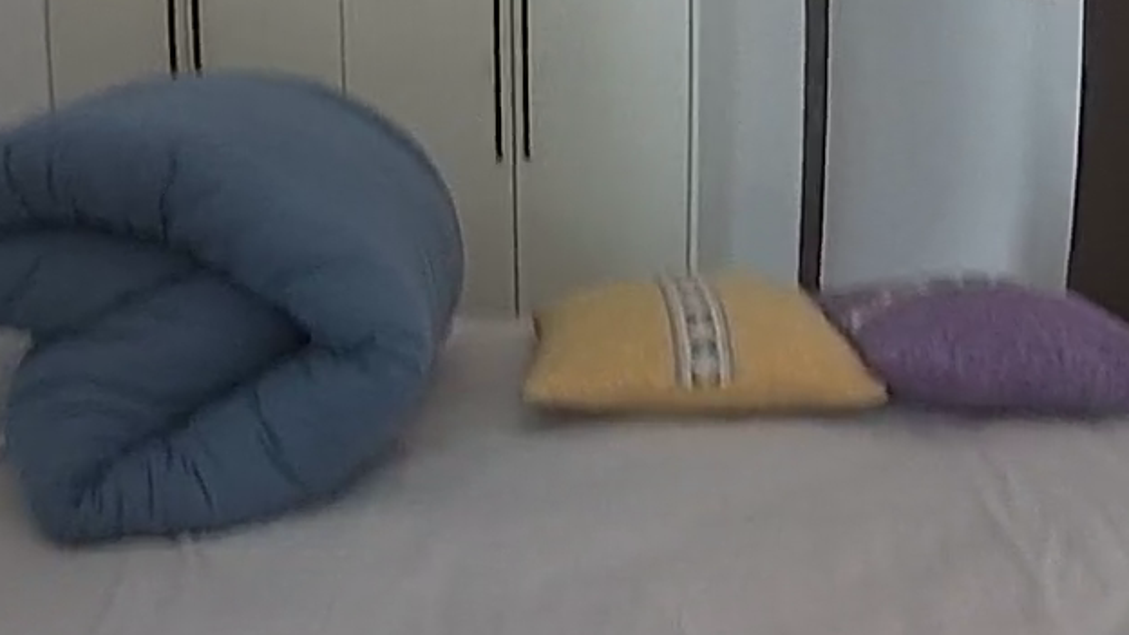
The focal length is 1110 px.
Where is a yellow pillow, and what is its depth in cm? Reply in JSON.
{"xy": [677, 344], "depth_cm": 132.2}
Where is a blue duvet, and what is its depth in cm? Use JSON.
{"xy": [225, 254], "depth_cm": 101.6}
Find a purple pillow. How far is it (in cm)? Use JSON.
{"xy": [977, 344], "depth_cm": 126.6}
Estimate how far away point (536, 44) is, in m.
2.393
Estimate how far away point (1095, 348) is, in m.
1.242
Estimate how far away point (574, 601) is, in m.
0.921
